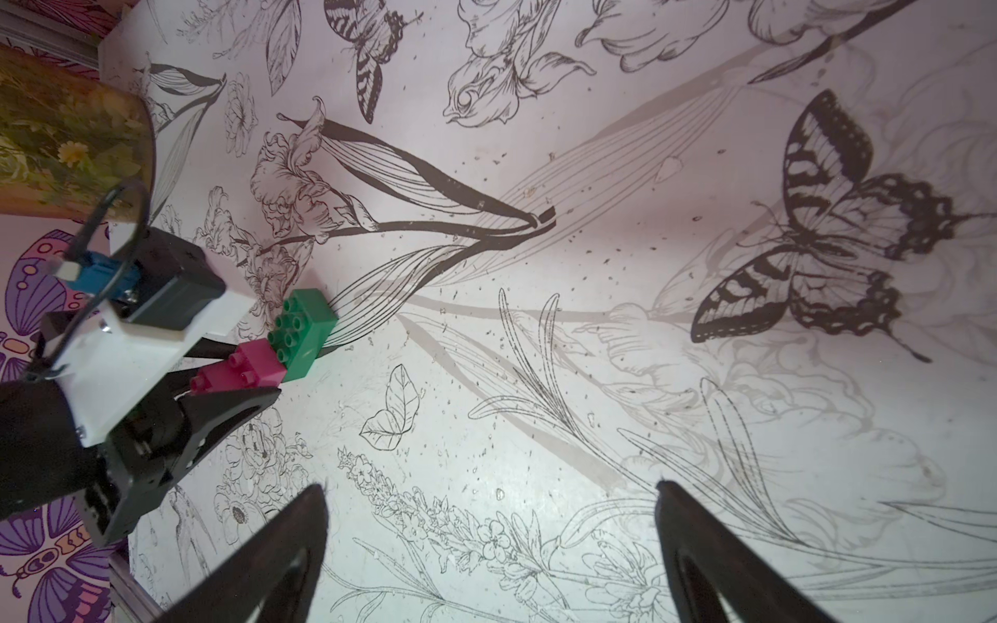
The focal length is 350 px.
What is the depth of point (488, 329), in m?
0.19
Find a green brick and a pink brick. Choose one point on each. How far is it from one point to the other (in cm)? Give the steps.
Green brick: pixel (302, 327), depth ≈ 24.7 cm
Pink brick: pixel (251, 368), depth ≈ 24.7 cm
Difference across the image ≈ 4.6 cm
Depth difference = 24.7 − 24.7 = 0.0 cm
Straight-line distance = √(difference across the image² + depth difference²) = √(4.6² + 0.0²) = 4.6 cm
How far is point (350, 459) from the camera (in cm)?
25.7
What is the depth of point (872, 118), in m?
0.12
